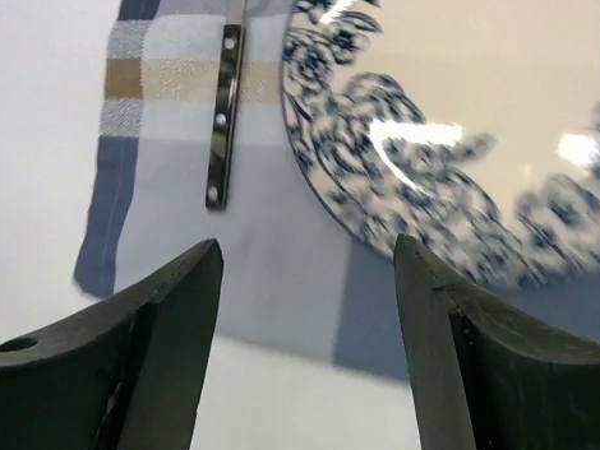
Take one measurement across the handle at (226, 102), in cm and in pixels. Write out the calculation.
Actual size ~ 11.3 cm
Opposite edges: (214, 210), (235, 25)
Size in pixels = sqrt((235 - 214)**2 + (210 - 25)**2) = 186 px
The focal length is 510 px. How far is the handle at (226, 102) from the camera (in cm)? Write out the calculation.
Distance from the camera = focal length * actual size / size in pixels = 510 * 11.3 / 186 = 31.0 cm
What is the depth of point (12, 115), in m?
0.37
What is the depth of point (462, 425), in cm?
7.8
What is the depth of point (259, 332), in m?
0.30
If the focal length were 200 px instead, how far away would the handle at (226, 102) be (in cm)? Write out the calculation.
Distance from the camera = focal length * actual size / size in pixels = 200 * 11.3 / 186 = 12.2 cm
